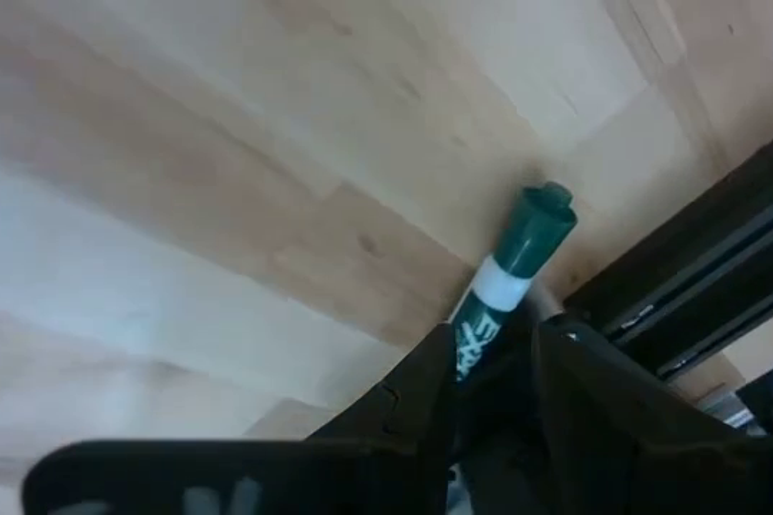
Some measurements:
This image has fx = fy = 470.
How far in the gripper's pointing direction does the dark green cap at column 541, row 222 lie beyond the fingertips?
3.2 cm
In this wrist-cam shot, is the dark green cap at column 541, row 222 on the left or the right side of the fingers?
Right
